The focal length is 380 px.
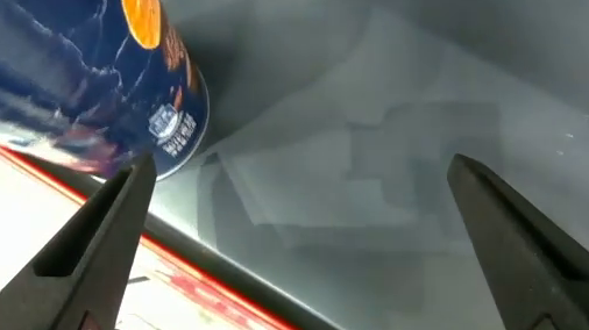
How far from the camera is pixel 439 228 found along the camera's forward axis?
0.505 feet

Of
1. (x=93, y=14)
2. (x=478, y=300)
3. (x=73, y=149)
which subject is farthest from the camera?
(x=478, y=300)

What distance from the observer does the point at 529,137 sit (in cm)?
16.6

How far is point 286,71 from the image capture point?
0.163 m

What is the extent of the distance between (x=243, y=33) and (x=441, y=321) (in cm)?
14.2

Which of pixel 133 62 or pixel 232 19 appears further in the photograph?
pixel 232 19

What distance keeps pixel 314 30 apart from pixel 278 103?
3.7 cm

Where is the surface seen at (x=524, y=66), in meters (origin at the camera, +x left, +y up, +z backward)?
(-0.100, 0.043, -0.172)

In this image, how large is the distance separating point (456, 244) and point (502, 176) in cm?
3.5

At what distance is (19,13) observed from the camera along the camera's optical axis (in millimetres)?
64

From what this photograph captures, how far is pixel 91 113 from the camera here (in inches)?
3.75

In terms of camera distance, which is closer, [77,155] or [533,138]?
[77,155]

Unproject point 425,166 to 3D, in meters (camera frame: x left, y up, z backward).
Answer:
(-0.054, -0.001, -0.159)

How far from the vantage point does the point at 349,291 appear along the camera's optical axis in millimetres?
145

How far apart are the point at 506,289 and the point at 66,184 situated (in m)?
0.167

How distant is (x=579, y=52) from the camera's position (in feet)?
0.577

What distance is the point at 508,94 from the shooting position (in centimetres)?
16.9

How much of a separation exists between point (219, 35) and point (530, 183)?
14.5 centimetres

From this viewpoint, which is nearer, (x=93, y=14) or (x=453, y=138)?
(x=93, y=14)

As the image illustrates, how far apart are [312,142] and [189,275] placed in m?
0.074

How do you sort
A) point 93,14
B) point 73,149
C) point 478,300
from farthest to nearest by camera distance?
point 478,300 > point 73,149 > point 93,14

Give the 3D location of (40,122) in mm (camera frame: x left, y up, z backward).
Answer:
(60, 10, -86)

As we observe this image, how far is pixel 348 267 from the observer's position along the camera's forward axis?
14.7cm
